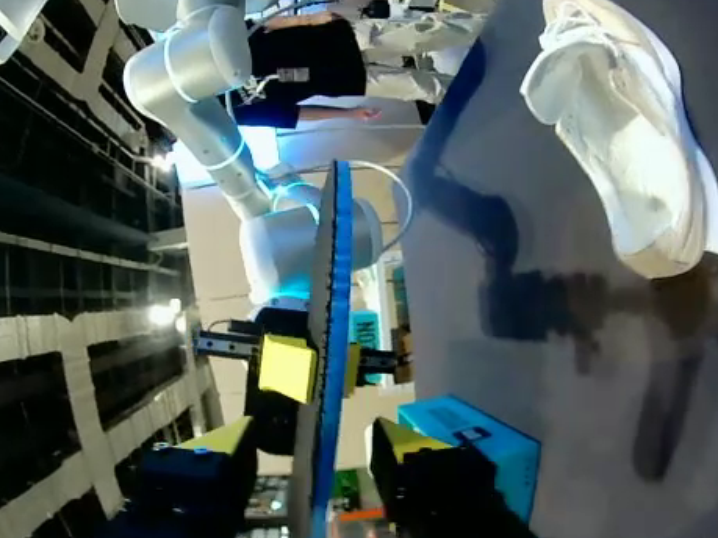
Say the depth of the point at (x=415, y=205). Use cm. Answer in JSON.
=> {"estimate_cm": 91.5}
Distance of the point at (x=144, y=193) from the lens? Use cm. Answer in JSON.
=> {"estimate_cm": 572.2}
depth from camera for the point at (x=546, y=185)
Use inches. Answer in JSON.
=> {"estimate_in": 14.9}
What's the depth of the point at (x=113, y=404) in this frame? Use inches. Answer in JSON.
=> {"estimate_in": 168.2}
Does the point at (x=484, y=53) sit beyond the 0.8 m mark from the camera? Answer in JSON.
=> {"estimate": false}
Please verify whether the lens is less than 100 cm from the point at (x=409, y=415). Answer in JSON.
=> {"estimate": true}
